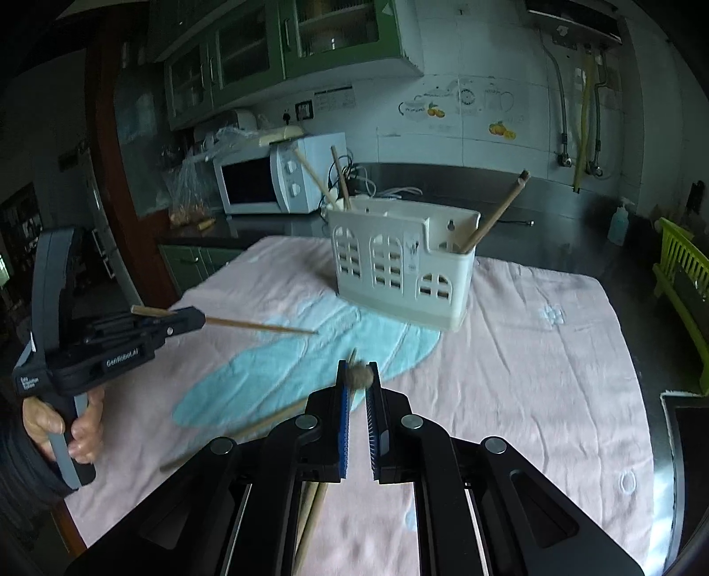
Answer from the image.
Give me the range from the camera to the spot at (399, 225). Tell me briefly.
11.5in, roughly.
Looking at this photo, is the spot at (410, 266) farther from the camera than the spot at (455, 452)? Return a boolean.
true
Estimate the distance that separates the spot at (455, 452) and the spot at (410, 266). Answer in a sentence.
That's roughly 10.4in.
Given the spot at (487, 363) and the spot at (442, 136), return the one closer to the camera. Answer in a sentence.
The spot at (487, 363) sits closer.
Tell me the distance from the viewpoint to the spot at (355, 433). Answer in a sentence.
The camera is 9.4in from the spot at (355, 433).
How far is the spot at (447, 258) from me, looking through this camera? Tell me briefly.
11.3in.
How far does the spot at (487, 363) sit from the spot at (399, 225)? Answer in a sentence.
I get 7.5in.
